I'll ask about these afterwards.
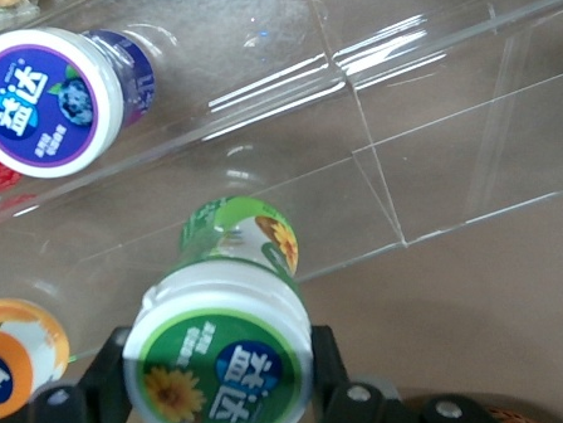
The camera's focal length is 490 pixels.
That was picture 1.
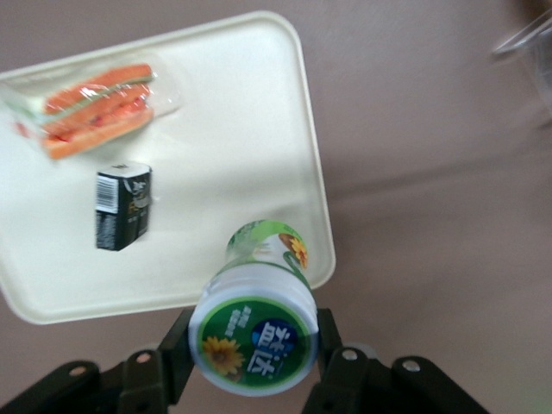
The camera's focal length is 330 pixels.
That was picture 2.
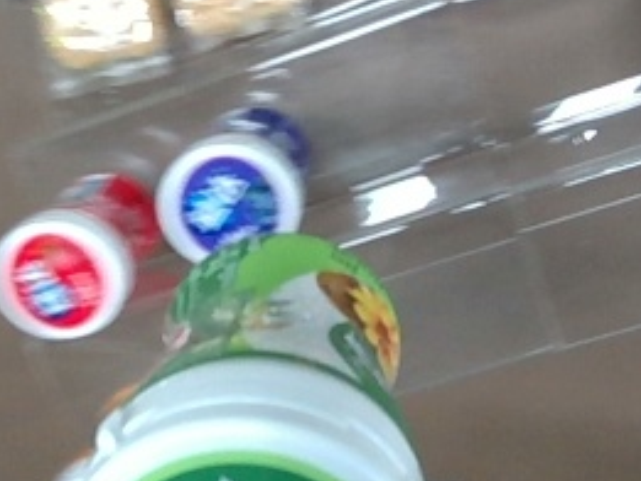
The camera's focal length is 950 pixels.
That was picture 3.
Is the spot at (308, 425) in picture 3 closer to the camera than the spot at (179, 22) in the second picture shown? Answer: yes
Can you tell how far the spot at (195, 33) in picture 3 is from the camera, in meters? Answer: 0.489
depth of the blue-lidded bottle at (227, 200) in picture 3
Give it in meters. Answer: 0.387
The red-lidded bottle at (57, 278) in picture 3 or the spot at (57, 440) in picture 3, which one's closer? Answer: red-lidded bottle at (57, 278) in picture 3
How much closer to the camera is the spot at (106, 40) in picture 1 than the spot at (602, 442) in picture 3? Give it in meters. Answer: 0.384
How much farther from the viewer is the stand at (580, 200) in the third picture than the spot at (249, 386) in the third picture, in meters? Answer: 0.405
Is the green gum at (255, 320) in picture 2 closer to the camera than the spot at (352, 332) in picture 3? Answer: yes
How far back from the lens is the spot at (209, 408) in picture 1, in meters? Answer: 0.139
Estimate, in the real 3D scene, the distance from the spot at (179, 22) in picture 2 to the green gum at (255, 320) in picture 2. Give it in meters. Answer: 0.279
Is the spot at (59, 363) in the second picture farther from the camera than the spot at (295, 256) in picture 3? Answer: yes
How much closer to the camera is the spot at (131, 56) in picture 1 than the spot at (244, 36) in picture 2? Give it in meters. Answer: 0.071
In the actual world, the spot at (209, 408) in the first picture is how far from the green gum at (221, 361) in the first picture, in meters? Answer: 0.016
